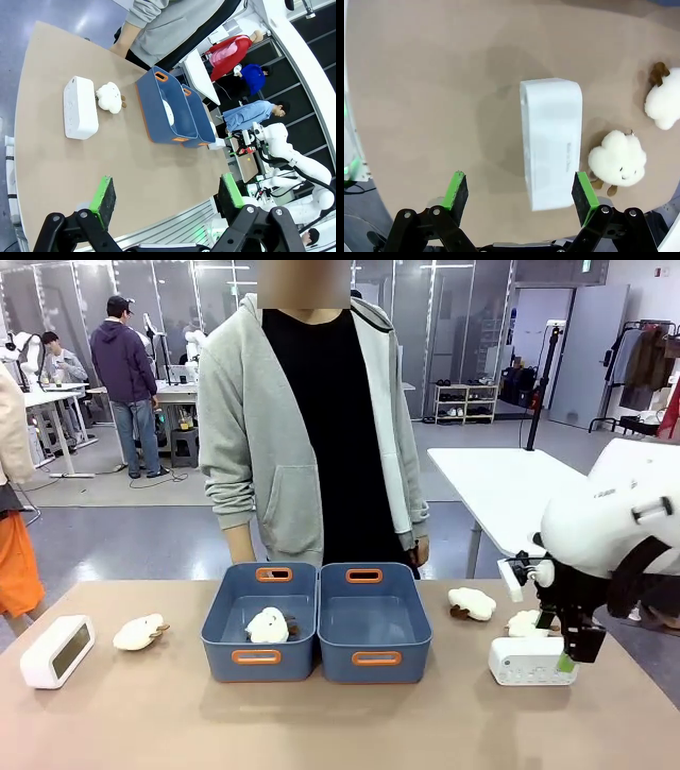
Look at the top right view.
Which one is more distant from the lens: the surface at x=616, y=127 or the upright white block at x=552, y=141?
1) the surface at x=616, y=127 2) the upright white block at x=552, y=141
1
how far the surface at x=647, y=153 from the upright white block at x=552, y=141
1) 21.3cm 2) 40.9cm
1
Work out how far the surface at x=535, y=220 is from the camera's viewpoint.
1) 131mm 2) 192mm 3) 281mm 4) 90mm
3
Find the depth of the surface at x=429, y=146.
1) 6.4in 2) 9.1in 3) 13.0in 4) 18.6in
2
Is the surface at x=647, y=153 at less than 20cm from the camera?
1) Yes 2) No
2
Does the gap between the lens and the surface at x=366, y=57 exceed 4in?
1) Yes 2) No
1
